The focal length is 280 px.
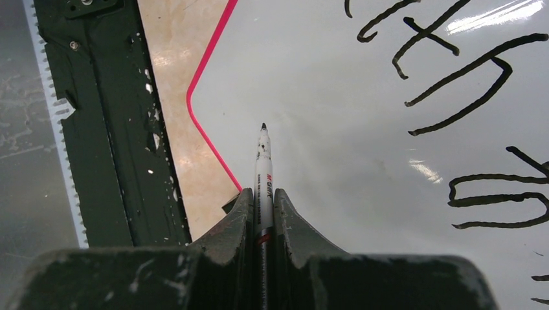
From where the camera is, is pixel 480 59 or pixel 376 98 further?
pixel 376 98

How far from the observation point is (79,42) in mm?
321

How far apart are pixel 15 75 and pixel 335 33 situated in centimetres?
38.4

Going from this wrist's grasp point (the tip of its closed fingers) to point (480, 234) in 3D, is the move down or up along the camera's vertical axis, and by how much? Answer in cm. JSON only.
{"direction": "down", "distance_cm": 2.0}

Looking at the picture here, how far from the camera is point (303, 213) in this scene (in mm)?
233

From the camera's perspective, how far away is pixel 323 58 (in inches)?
6.46

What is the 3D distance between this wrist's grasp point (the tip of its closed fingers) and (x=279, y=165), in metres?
0.082

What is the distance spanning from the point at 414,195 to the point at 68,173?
36.3 centimetres

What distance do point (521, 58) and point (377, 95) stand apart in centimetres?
6.0

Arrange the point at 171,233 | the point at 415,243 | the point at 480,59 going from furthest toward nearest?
1. the point at 171,233
2. the point at 415,243
3. the point at 480,59

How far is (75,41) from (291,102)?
0.290 metres

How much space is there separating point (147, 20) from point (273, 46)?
218 mm

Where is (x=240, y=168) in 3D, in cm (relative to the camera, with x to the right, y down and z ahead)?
(-3.3, 1.1, 26.7)

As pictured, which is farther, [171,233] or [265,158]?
[171,233]

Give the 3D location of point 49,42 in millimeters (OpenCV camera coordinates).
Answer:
(-264, -134, 324)

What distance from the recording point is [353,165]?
0.595ft

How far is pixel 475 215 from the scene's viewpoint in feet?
0.469

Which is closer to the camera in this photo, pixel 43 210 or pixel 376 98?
pixel 376 98

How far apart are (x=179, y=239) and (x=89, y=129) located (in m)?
0.165

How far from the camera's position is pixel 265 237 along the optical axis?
0.334ft

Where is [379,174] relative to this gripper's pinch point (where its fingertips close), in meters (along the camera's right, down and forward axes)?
(0.068, -0.010, 0.023)

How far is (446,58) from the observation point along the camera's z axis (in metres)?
0.124

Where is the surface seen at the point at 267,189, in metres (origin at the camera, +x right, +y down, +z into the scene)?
(-0.004, 0.016, 0.139)

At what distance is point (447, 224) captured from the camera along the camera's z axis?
155 mm

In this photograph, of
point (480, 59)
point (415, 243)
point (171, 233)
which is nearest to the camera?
point (480, 59)

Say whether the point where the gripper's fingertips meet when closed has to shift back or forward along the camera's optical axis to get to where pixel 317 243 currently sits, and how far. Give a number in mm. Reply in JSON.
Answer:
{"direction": "back", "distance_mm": 71}

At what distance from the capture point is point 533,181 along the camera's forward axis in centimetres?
12.2
